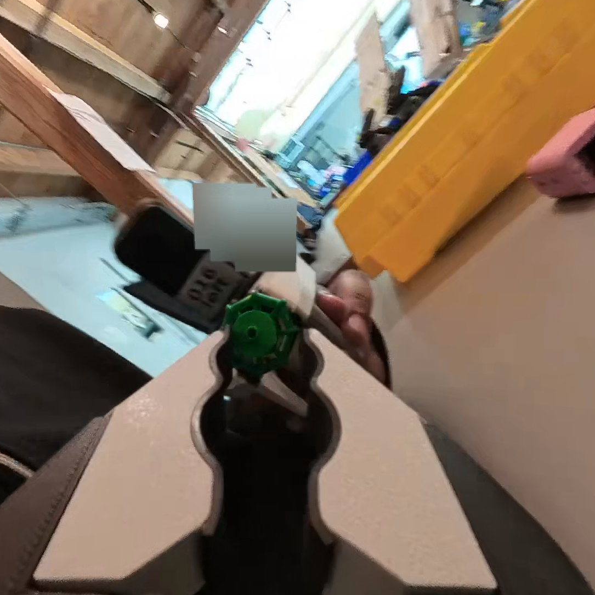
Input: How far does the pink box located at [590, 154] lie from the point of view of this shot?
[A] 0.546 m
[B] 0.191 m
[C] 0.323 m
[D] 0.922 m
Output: C
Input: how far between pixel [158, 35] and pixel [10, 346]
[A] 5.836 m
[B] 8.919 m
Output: A
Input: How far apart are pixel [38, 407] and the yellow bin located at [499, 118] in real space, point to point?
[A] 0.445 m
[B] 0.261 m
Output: A
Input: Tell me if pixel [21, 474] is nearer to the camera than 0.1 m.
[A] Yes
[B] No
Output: B
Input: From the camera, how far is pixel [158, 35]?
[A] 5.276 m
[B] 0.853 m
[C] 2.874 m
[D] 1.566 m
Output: A
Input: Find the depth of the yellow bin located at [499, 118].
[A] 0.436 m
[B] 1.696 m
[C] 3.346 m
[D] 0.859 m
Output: A
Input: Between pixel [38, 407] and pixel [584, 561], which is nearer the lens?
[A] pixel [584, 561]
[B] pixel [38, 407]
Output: A
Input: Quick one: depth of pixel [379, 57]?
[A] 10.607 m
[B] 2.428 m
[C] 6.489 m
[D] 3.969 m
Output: B
